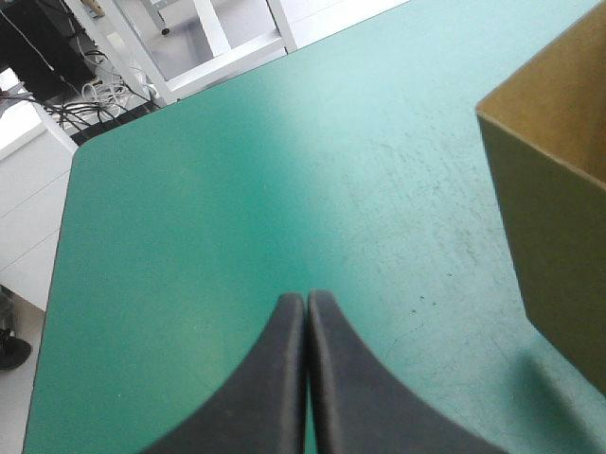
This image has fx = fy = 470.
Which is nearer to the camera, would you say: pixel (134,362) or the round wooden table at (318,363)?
not in the image
